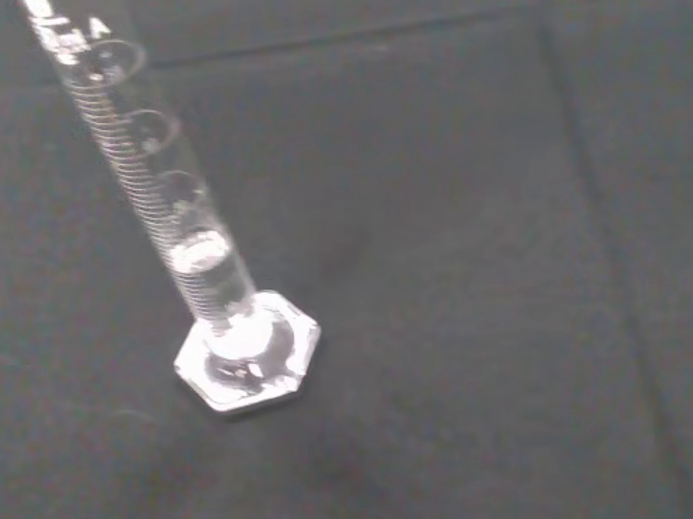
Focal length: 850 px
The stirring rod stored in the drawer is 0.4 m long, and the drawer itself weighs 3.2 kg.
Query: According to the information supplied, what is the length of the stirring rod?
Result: The stirring rod is stated to be 0.4 m long.
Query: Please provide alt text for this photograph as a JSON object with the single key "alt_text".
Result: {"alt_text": "A clear graduated cylinder with a hexagonal base standing on a dark grey surface."}
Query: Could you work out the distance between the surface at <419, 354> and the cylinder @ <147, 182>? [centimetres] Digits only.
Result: 13.7
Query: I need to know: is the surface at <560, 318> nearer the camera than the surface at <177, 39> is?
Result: yes
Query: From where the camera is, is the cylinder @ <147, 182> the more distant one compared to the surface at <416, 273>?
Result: no
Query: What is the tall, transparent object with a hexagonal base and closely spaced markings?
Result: A graduated cylinder
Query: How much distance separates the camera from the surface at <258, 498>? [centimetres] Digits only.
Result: 33.2
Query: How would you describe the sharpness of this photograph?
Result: The photograph is somewhat soft and grainy, with fine details appearing blurred.
